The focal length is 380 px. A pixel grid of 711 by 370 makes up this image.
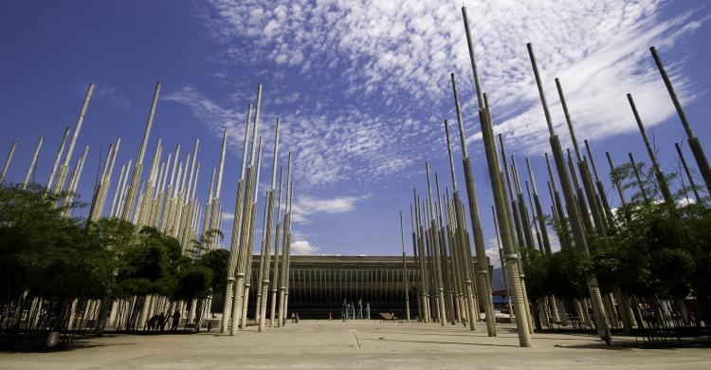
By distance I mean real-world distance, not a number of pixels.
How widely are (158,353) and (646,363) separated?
52.3 ft

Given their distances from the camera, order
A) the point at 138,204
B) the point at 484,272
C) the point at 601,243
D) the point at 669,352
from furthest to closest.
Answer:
the point at 138,204 > the point at 484,272 > the point at 601,243 > the point at 669,352

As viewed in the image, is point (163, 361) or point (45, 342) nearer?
point (163, 361)

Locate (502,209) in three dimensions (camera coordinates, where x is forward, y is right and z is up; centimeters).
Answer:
(1755, 676, -111)

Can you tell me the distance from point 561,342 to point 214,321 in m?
36.4

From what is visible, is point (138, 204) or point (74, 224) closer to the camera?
point (74, 224)

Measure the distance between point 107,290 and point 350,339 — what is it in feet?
44.7

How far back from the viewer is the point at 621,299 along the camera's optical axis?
2550cm

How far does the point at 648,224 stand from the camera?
16906 mm

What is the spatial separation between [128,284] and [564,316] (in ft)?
122

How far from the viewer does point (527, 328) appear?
53.5 ft

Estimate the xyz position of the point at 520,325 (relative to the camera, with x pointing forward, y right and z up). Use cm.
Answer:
(1612, 698, -594)

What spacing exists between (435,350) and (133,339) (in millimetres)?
18189

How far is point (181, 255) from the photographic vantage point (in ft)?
100

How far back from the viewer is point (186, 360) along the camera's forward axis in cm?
1173

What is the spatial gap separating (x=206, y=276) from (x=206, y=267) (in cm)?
177

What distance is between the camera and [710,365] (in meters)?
9.89

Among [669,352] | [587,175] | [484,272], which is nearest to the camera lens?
[669,352]

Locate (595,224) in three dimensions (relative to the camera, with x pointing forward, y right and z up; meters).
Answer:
(31.42, 19.75, -3.23)

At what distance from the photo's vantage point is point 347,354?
13672mm

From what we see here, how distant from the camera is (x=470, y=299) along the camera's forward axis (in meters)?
31.7

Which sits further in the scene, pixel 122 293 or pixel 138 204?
pixel 138 204

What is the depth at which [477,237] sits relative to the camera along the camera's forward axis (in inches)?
912
